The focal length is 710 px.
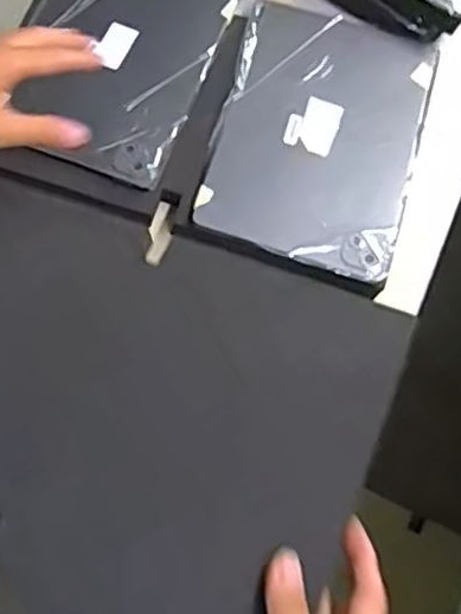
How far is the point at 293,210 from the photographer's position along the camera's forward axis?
24.20 inches

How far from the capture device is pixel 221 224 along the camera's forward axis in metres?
0.601

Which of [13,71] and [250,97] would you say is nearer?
[13,71]

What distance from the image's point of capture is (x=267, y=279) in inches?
19.76

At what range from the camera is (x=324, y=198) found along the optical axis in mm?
621

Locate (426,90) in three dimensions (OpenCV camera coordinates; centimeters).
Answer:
(17.8, -20.2, 67.7)

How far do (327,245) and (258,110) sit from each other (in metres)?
0.139

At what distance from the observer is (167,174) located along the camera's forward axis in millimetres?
610

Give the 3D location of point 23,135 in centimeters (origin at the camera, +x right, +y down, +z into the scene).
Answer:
(-14.2, -11.7, 46.6)

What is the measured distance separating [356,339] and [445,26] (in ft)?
1.200

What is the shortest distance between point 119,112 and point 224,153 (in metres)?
0.101

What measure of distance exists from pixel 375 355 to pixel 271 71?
12.02 inches

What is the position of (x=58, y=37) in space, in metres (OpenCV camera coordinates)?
(-0.125, -0.197, 0.498)

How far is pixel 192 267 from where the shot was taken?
512 millimetres

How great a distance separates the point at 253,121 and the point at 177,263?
0.604 feet

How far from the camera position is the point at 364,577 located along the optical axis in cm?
43.0

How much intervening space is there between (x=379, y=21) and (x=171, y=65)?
8.30 inches

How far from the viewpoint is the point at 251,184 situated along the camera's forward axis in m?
0.617

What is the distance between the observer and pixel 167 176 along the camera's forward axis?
1.999 feet
